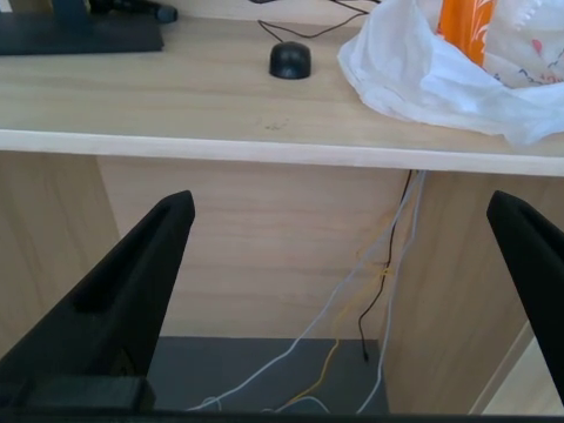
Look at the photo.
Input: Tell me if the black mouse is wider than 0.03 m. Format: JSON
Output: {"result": true}
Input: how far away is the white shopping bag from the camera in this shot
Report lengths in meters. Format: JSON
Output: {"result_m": 0.29}
